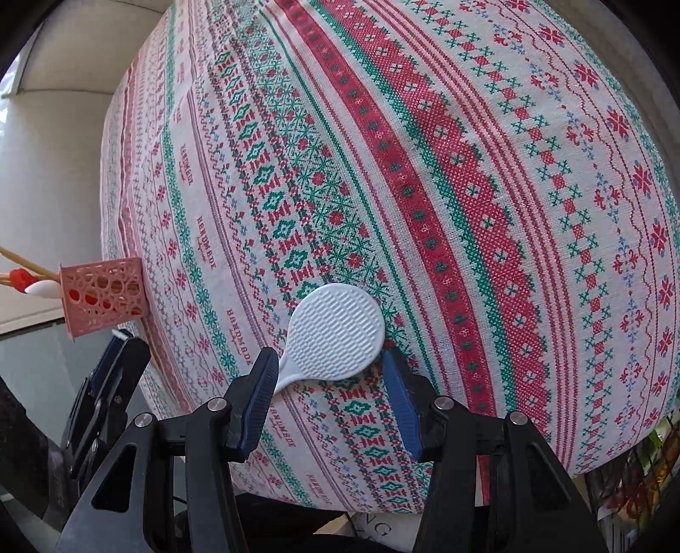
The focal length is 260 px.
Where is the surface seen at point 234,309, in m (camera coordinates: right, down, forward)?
(-0.067, 0.015, 0.169)

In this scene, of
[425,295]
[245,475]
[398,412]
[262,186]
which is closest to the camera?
[398,412]

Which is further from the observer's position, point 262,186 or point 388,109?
point 262,186

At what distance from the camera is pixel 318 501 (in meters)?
0.176

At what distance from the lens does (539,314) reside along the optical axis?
0.088 metres

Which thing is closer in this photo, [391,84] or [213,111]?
[391,84]

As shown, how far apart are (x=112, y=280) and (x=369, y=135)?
271 mm

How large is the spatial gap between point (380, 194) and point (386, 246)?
0.024 m

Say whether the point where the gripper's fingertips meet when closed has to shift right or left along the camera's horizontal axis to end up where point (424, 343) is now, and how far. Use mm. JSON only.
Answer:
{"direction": "right", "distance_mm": 42}

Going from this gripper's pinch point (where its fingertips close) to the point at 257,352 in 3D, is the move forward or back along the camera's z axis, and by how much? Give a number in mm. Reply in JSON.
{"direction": "forward", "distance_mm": 37}

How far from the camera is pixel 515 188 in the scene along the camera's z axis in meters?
0.084

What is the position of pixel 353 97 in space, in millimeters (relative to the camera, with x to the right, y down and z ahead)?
(11, -96, 107)

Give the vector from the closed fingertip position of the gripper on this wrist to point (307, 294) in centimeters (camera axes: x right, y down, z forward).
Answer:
(-1.4, -3.3, 1.1)

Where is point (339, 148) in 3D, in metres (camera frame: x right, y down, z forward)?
(0.003, -0.069, 0.117)

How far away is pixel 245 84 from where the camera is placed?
13.5 cm

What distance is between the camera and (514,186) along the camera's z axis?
3.31 inches

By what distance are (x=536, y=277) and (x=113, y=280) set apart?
0.336 meters

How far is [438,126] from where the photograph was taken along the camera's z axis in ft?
0.306

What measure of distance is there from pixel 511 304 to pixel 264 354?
0.362 feet

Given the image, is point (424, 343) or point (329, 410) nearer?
point (424, 343)

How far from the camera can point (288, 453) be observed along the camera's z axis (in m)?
0.176

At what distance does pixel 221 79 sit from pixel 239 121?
5.8cm

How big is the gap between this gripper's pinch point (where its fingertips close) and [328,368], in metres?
0.007

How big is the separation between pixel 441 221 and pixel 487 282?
33 millimetres

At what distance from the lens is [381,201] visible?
0.369ft

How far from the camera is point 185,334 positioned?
20.9 cm

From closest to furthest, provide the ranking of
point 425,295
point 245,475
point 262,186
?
point 425,295 → point 262,186 → point 245,475
